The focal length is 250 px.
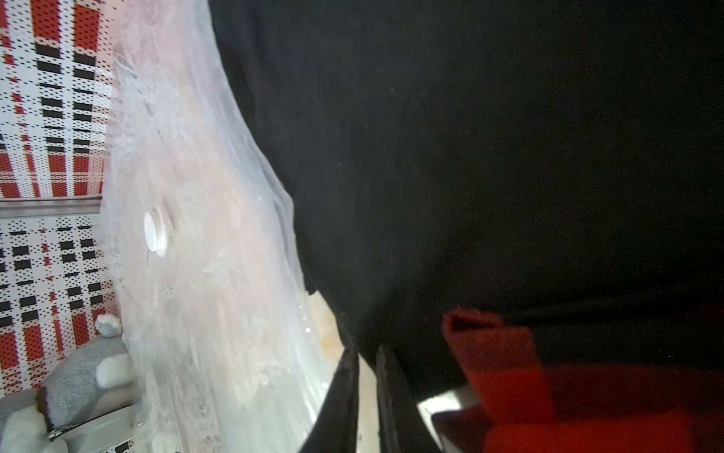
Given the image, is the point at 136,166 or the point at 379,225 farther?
the point at 136,166

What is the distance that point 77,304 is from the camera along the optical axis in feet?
2.038

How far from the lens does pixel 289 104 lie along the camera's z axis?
12.1 centimetres

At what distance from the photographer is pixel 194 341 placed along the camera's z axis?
0.265m

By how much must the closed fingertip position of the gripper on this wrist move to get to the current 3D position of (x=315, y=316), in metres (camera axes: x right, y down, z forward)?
(-0.026, -0.004, 0.039)

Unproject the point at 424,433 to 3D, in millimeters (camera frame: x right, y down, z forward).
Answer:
(14, 47, 60)

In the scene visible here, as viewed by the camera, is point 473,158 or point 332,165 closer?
point 473,158

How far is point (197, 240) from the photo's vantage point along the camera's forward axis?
0.771 ft

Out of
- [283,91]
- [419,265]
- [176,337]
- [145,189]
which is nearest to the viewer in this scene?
[419,265]

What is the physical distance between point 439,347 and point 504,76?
78 mm

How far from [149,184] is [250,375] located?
274 mm

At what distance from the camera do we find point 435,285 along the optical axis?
8.4 centimetres

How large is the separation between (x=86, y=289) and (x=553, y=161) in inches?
37.71

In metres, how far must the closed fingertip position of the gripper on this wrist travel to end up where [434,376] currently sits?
0.025

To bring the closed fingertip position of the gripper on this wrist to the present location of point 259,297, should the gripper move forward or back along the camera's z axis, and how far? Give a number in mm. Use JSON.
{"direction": "forward", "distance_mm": 75}

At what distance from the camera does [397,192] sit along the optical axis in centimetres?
8.7

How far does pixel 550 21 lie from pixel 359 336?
111 millimetres

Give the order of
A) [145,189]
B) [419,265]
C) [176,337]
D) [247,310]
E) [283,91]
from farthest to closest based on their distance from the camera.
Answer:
[145,189]
[176,337]
[247,310]
[283,91]
[419,265]

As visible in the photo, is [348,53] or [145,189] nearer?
[348,53]

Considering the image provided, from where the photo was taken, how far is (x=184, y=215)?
0.823ft

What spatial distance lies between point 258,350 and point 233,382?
0.061m

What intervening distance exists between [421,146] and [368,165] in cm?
2.1

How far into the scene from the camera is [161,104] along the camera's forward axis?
0.266 meters

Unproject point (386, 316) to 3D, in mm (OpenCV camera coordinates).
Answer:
(9, 33, 97)

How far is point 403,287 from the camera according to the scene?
0.296 feet

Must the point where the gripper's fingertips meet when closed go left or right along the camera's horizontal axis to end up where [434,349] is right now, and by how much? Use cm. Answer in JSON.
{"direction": "right", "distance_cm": 2.4}

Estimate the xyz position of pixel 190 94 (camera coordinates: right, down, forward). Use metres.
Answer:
(-0.146, -0.101, 0.213)
